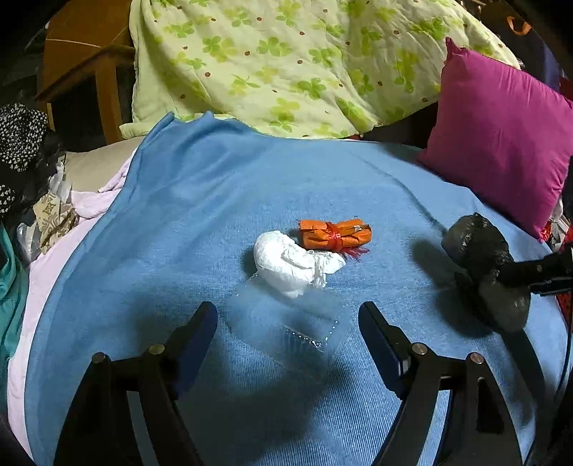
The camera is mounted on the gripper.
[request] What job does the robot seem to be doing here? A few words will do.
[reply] picking up small items
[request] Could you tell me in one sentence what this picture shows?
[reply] Dark gripper jaws reach over a blue cloth with a crumpled white tissue and an orange wrapped item on it, with a green leaf-patterned quilt and a magenta cushion behind.
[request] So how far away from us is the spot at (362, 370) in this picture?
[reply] Roughly 0.130 m.
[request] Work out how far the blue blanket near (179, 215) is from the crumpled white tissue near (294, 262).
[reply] 0.178 m or so.
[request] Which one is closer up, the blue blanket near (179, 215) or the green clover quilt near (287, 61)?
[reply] It's the blue blanket.
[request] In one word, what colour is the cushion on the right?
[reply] Magenta
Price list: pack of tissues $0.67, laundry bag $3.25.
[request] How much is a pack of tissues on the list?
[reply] A pack of tissues costs $0.67.
